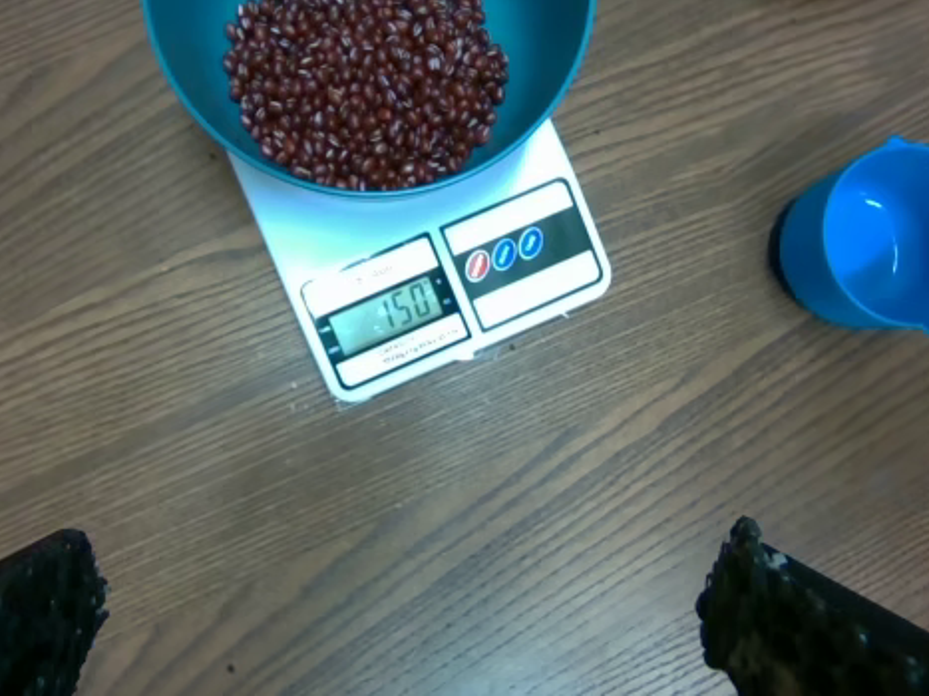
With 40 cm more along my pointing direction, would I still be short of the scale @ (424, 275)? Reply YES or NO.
NO.

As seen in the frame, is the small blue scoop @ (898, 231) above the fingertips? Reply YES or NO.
YES.

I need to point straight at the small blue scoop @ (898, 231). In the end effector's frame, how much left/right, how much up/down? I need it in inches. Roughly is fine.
You'd move 10 in to the right and 1 in down.

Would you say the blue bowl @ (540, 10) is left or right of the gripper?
That's right.

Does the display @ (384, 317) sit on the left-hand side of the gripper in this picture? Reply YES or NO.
YES.

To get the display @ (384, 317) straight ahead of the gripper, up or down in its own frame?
In the gripper frame, the vertical direction toward the display @ (384, 317) is down.

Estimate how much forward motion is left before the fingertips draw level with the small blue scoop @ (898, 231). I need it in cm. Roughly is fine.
27 cm ahead.

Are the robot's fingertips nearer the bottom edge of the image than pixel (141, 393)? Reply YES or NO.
YES.

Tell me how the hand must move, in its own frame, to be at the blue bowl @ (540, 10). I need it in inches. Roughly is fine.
In gripper coordinates, the offset from the fingertips to the blue bowl @ (540, 10) is 2 in to the right, 3 in up and 10 in forward.

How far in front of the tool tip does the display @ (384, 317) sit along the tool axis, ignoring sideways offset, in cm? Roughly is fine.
22 cm along the approach axis.

